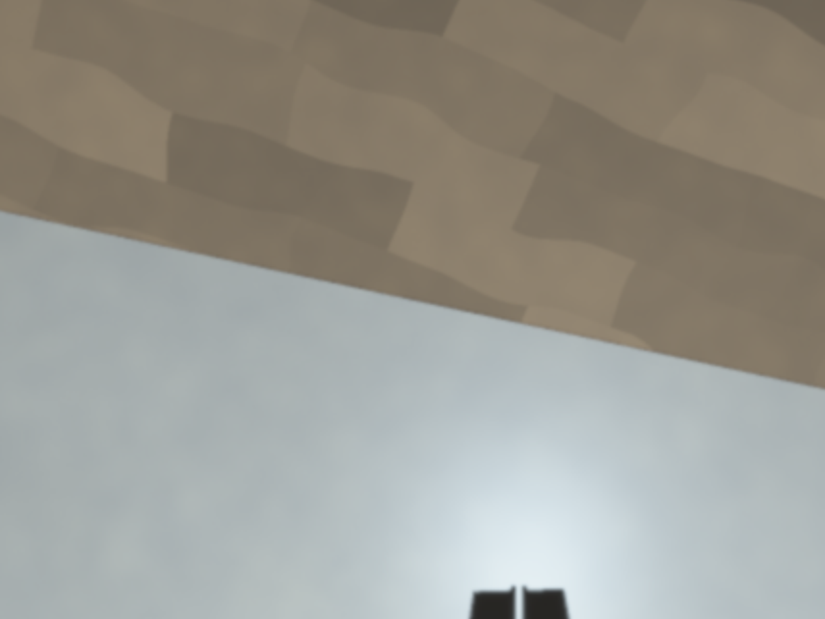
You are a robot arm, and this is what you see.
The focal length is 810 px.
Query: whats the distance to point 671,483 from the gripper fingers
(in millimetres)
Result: 139
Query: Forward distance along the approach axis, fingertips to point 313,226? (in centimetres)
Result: 11.9
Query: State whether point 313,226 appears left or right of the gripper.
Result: left
